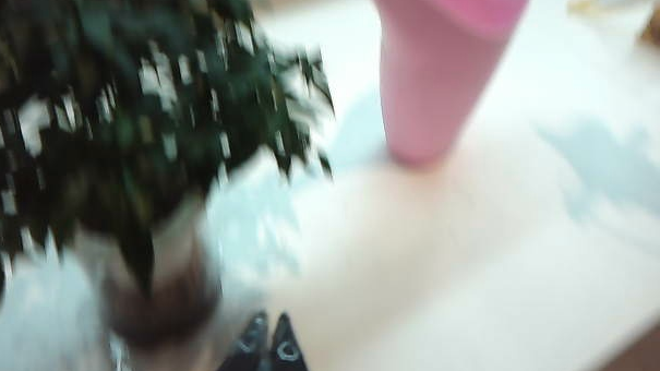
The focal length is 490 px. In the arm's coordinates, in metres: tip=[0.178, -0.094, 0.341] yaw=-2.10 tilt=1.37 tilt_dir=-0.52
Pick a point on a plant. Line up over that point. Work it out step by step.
Plant: at (154, 87)
Going straight down, the gripper lands: below the picture
Offset right in the picture ≈ -0.067 m
Offset up in the picture ≈ 0.132 m
Picture right, in the arm's axes = (cos(yaw), sin(yaw)) = (cos(-2.10), sin(-2.10)) = (-0.505, -0.863)
Picture up, in the arm's axes = (-sin(yaw), cos(yaw)) = (0.863, -0.505)
Move = offset right × picture right + offset up × picture up = -0.067 × (-0.505, -0.863) + 0.132 × (0.863, -0.505) = (0.148, -0.009) m
Target = tip + move = (0.178, -0.094) + (0.148, -0.009) = (0.326, -0.103) m
Distance to move = √(0.148² + (-0.009)²) = 0.148 m
Lined up before the move (within 0.02 m)? 0.148 ≥ 0.02, so no
